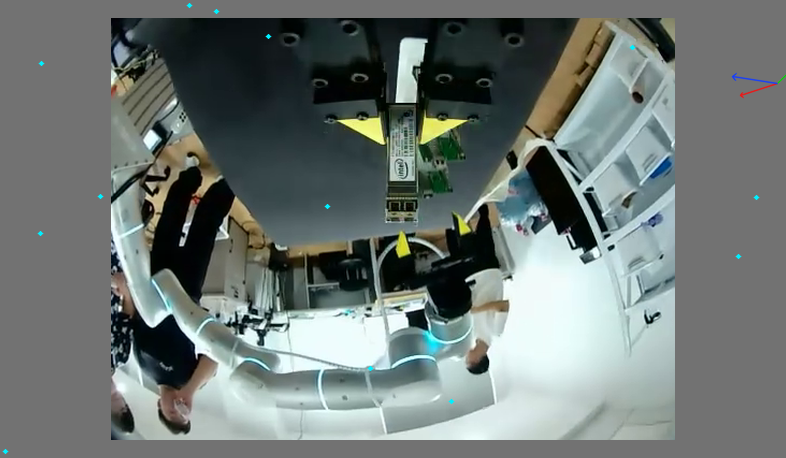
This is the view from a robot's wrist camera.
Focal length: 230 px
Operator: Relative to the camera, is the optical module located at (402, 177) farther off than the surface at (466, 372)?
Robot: No.
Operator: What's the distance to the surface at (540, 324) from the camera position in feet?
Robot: 7.0
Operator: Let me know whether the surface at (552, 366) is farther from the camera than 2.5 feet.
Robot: Yes.
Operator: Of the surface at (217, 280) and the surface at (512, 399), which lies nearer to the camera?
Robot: surface at (217, 280)
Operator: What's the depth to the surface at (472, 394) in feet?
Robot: 8.1
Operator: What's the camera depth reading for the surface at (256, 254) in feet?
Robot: 7.5
